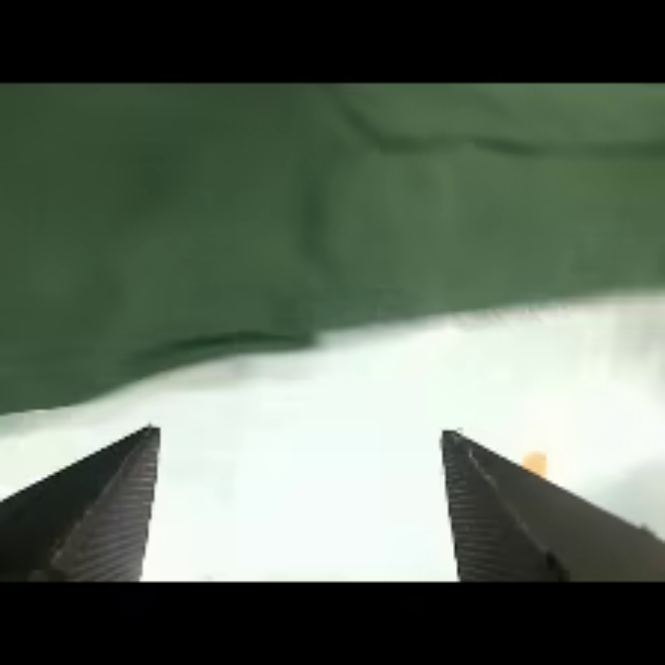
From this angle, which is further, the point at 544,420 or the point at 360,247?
the point at 544,420

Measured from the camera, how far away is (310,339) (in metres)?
0.327

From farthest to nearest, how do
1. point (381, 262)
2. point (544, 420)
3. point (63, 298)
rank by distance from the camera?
point (544, 420)
point (381, 262)
point (63, 298)

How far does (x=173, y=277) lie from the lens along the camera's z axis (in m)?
0.277

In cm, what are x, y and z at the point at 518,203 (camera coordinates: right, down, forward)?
(11.5, -7.8, 39.3)

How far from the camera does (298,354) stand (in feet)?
1.065

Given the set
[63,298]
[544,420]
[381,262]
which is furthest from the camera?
[544,420]

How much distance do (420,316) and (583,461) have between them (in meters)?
0.216

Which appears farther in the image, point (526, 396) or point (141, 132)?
point (526, 396)

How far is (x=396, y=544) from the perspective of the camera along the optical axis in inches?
15.68

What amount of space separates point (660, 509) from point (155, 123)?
53.8 cm

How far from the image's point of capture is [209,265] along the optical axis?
0.937 ft

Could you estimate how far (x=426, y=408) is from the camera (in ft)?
1.269

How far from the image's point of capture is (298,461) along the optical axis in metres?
0.339

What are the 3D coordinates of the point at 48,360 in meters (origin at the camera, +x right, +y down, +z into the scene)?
(-0.093, 0.006, 0.255)

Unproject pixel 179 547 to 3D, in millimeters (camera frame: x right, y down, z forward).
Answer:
(-56, 88, 307)

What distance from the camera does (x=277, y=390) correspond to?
0.322 meters

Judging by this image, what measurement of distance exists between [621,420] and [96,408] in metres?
0.403

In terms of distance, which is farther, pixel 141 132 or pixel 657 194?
pixel 657 194

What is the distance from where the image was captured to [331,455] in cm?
35.2

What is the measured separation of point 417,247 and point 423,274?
0.015 meters

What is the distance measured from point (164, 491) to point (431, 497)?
6.81 inches

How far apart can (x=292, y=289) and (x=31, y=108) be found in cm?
12.9
